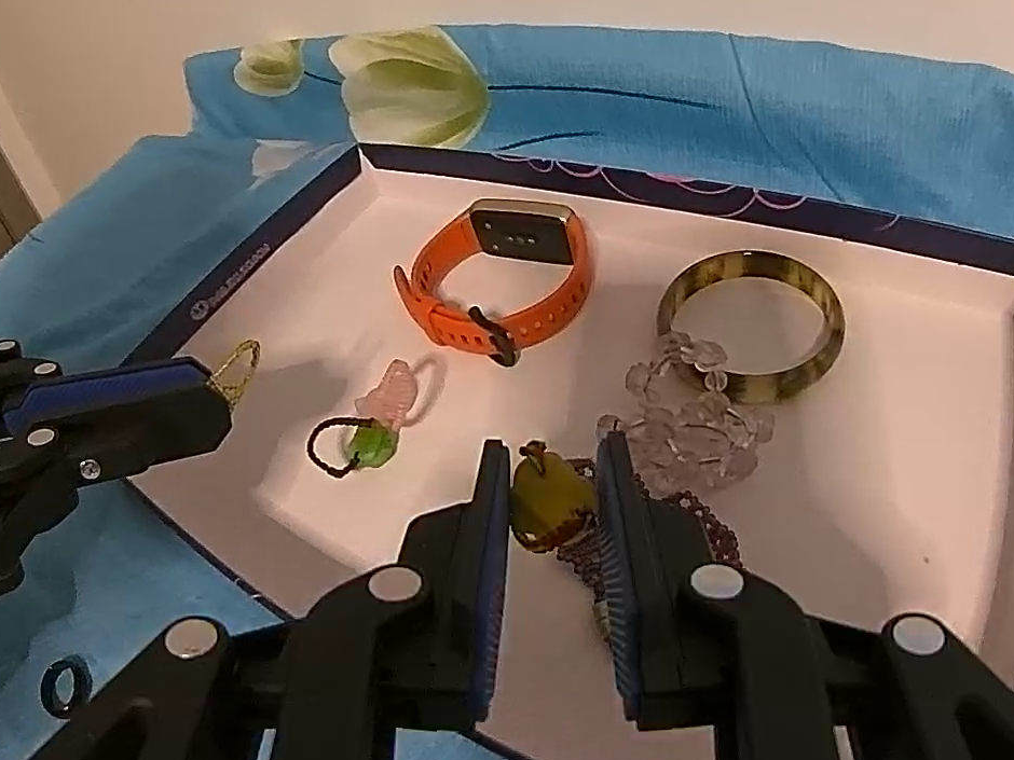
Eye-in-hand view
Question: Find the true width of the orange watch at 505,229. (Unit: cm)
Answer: 6.7 cm.

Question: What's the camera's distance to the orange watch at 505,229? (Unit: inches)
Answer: 9.8 in.

